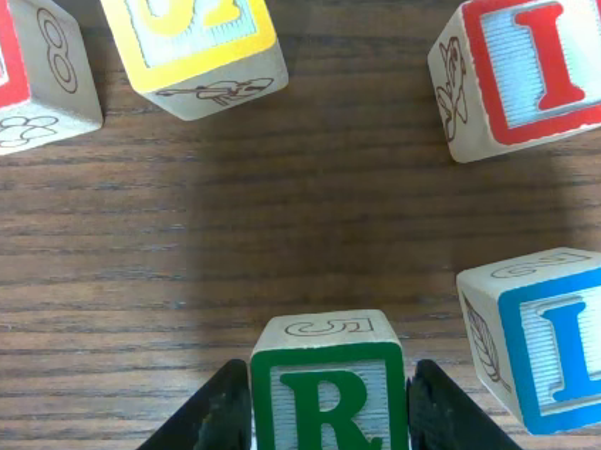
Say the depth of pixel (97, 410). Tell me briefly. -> Roughly 12.3 cm from the viewpoint.
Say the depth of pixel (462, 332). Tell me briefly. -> Roughly 11.7 cm from the viewpoint.
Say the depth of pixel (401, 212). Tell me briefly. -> Roughly 11.8 cm from the viewpoint.
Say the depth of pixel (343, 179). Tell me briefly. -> Roughly 11.8 cm from the viewpoint.
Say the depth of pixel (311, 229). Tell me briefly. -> Roughly 11.9 cm from the viewpoint.
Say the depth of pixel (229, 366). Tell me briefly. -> Roughly 9.1 cm from the viewpoint.
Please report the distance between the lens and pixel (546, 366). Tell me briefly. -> Around 8.7 cm.
